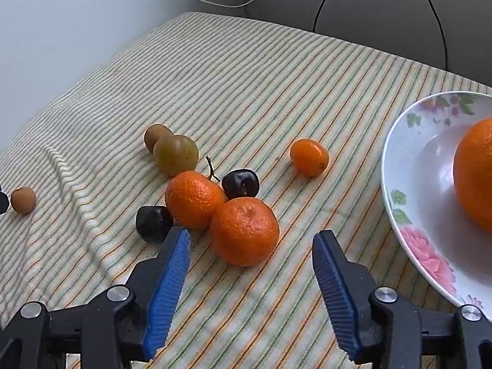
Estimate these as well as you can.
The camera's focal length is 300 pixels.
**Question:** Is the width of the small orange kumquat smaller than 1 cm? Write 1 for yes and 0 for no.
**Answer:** 0

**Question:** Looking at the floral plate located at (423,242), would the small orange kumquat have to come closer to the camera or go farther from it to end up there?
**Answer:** closer

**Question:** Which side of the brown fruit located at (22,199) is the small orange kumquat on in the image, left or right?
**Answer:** right

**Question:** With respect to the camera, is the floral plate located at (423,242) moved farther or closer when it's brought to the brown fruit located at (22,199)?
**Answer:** farther

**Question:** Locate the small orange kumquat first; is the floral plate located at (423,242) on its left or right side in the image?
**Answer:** right

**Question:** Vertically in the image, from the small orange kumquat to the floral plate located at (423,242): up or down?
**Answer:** down

